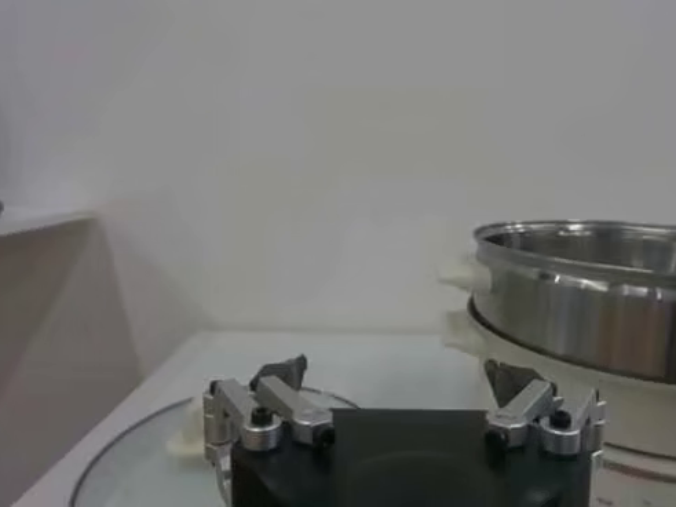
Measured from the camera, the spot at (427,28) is 68 cm away.
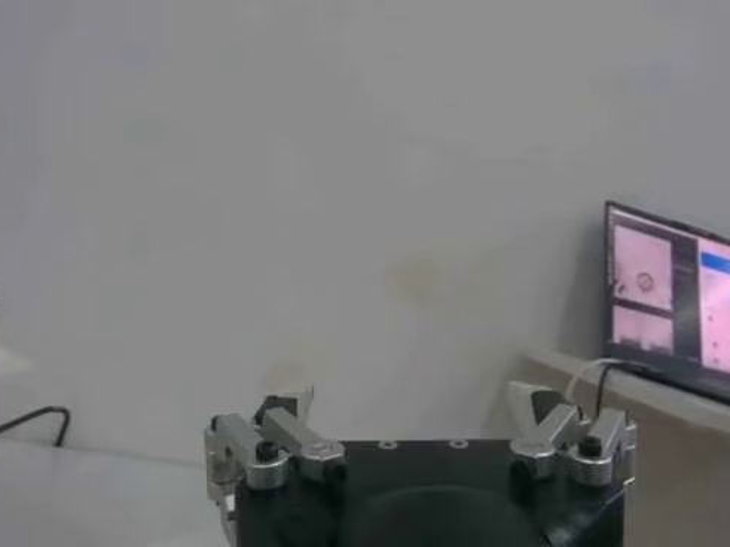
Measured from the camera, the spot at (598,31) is 77 cm away.
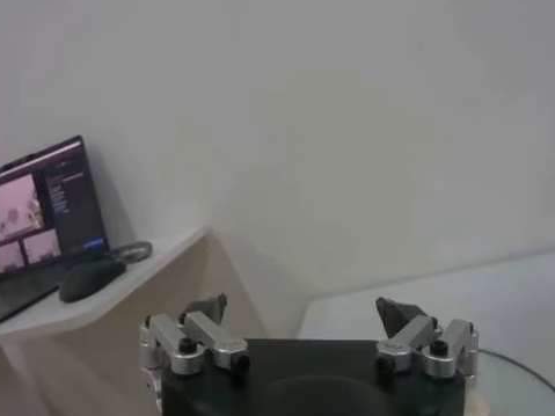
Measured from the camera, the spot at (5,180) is 86 cm away.
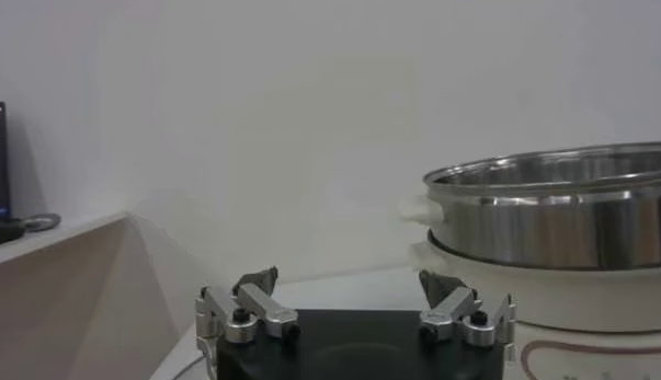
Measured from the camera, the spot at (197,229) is 76 cm away.
